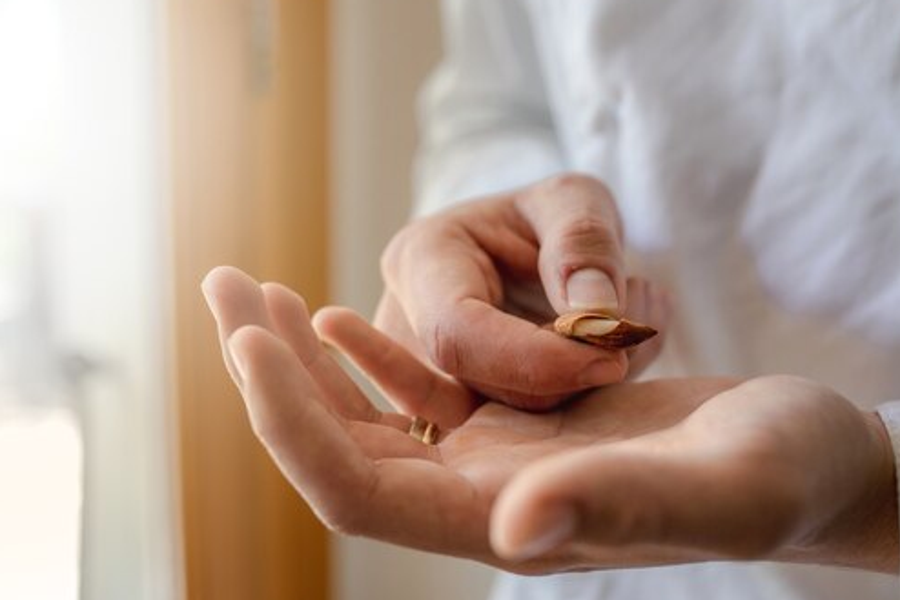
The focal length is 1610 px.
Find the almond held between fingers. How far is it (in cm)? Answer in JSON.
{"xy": [603, 331], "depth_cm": 38.9}
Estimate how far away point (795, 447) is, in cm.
31.4
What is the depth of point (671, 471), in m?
0.30
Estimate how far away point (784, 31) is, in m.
0.45
